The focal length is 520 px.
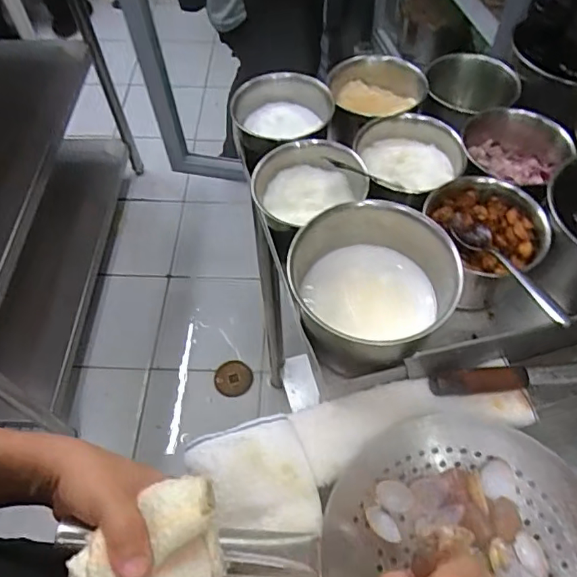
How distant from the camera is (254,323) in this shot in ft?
4.89

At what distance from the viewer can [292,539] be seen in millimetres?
435

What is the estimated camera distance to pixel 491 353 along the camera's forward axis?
52.1cm

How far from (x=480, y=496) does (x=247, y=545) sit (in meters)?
0.21

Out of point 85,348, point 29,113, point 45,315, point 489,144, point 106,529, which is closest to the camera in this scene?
point 106,529

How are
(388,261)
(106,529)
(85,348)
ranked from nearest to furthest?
(106,529), (388,261), (85,348)

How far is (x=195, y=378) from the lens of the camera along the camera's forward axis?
4.539ft

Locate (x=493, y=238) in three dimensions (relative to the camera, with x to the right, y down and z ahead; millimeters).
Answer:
(222, -55, 560)

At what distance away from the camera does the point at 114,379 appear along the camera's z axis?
138.6 centimetres

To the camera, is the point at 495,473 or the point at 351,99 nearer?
the point at 495,473

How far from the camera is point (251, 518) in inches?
18.03

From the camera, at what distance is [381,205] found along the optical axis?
51.6 centimetres

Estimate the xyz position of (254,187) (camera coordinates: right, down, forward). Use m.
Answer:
(-0.039, -0.115, 0.592)

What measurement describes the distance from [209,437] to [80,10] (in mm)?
1215

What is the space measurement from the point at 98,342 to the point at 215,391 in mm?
353

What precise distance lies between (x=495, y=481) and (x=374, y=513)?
11.5 cm

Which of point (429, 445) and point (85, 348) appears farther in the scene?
point (85, 348)

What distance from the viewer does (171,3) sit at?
183.7 cm

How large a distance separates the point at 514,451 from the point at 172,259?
1.51 m

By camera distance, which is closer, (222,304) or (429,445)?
(429,445)

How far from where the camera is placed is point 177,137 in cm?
108.0

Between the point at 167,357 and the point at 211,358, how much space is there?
0.12 metres

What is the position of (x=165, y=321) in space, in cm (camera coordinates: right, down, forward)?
(-34.1, 9.0, 144.9)
